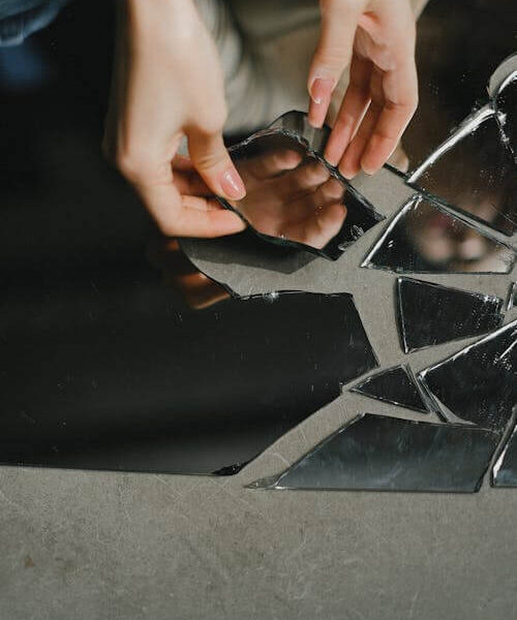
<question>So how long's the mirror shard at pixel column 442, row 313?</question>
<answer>Approx. 5.5cm.</answer>
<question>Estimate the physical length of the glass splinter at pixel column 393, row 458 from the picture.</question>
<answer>Approx. 13.2cm.</answer>
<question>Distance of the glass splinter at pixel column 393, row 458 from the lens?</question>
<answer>Approx. 52.5cm.</answer>
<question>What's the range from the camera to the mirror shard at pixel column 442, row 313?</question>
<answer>Approx. 51.3cm.</answer>
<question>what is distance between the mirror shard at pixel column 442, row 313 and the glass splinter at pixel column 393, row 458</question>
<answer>Approx. 8.3cm.</answer>
